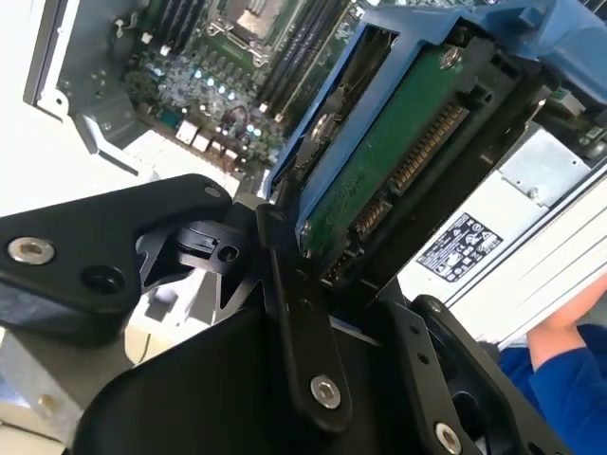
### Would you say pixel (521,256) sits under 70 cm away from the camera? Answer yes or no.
Yes.

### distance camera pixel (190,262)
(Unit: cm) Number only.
10.2

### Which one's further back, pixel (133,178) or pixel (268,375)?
pixel (133,178)

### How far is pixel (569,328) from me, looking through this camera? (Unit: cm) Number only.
72.5

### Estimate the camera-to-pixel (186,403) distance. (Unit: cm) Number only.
5.8

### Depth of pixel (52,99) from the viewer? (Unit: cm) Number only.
28.4

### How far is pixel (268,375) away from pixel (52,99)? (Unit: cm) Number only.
31.1

